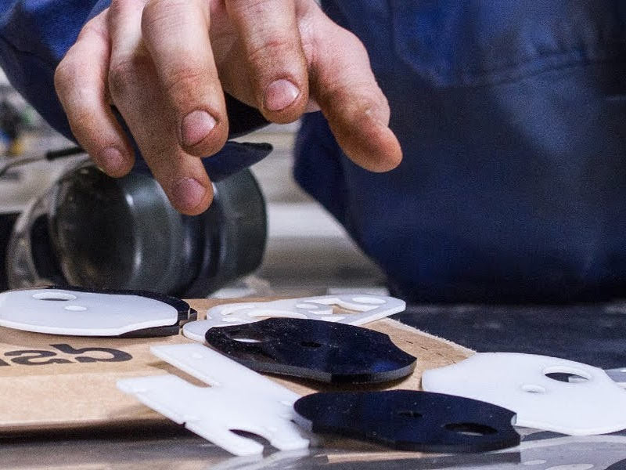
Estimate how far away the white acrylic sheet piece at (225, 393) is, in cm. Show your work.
Edges: (150, 351), (307, 434)
Real size ≈ 5.4 cm
Size in pixels = √((307 − 150)² + (434 − 351)²) = 178 px
Focal length ≈ 2160 px
Distance from the camera = focal length × real size / size in pixels = 2160 × 5.4 / 178 = 65.5 cm
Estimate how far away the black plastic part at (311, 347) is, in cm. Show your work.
Edges: (205, 335), (415, 365)
Real size ≈ 7.0 cm
Size in pixels = √((415 − 205)² + (365 − 335)²) = 212 px
Distance from the camera = focal length × real size / size in pixels = 2160 × 7.0 / 212 = 71.3 cm
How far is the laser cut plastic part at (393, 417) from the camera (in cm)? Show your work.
Edges: (295, 410), (516, 430)
Real size ≈ 6.8 cm
Size in pixels = √((516 − 295)² + (430 − 410)²) = 222 px
Distance from the camera = focal length × real size / size in pixels = 2160 × 6.8 / 222 = 66.2 cm
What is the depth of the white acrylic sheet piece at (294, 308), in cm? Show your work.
Edges: (183, 326), (404, 303)
Real size ≈ 8.1 cm
Size in pixels = √((404 − 183)² + (326 − 303)²) = 222 px
Distance from the camera = focal length × real size / size in pixels = 2160 × 8.1 / 222 = 78.8 cm
